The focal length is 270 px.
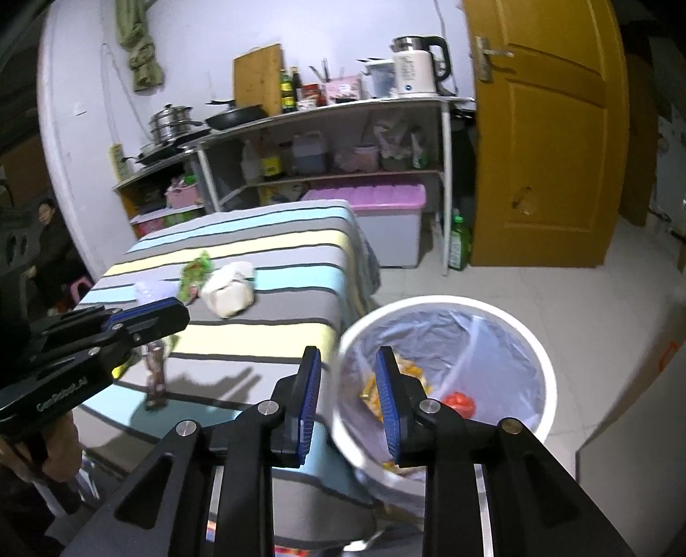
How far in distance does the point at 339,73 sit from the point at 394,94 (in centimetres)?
35.4

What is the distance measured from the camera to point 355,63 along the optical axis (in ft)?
3.340

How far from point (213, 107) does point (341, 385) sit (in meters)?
1.699

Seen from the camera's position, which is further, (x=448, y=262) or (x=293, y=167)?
(x=293, y=167)

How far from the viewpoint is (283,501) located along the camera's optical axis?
132 millimetres

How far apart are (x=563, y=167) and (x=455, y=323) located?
1025 mm

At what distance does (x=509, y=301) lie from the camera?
37.06 inches

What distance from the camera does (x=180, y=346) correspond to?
0.266m

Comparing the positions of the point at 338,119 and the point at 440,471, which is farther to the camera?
the point at 338,119

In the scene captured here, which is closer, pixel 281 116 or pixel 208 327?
pixel 208 327

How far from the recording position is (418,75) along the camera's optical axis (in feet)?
2.232

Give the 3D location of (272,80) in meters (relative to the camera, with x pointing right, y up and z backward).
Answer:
(-0.357, 1.001, -1.080)

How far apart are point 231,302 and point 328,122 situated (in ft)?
4.082

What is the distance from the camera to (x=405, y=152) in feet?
3.659

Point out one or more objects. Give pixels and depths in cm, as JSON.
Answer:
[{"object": "green bottle", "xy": [458, 243], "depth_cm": 106.6}, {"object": "yellow door", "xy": [542, 144], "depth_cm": 76.0}, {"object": "red wrapper", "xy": [458, 401], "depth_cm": 33.4}, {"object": "pink-lidded box", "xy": [370, 197], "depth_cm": 109.0}, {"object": "metal shelf", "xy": [330, 109], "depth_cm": 82.4}]

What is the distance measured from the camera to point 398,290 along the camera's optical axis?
3.612 feet

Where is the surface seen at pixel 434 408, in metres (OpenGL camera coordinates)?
(0.029, -0.040, -0.075)

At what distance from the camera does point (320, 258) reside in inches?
14.64
